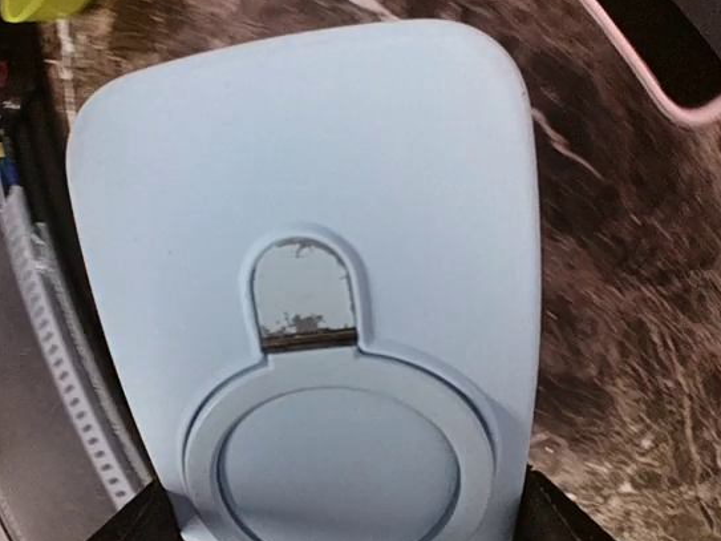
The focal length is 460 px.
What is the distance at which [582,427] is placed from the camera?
152 millimetres

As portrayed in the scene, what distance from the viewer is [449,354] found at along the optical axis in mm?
67

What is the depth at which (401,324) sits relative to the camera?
0.066 meters

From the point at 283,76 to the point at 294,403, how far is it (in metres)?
0.049

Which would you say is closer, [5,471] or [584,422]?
[584,422]

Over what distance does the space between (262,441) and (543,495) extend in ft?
0.167

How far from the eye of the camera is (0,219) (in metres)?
0.314

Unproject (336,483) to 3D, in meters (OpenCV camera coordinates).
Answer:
(-0.004, 0.036, 0.072)

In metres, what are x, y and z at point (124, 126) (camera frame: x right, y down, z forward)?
(-0.036, -0.022, 0.061)

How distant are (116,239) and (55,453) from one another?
375mm

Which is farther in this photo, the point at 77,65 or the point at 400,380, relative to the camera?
the point at 77,65

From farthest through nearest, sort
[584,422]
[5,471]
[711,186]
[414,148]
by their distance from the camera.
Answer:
[5,471] → [584,422] → [711,186] → [414,148]

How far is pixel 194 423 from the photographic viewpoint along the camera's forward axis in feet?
0.230

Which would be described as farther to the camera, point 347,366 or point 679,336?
point 679,336

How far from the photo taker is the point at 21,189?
29.5 centimetres

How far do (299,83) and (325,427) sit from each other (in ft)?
0.171

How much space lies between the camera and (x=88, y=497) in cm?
29.8

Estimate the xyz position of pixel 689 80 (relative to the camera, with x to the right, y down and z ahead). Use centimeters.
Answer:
(11.0, -6.3, 11.5)

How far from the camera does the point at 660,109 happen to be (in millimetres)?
129

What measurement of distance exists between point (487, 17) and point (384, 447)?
0.155 m

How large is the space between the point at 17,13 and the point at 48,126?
0.090 metres

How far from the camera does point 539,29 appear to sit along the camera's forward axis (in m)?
0.144

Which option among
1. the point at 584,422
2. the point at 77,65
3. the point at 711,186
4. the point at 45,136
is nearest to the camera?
the point at 711,186
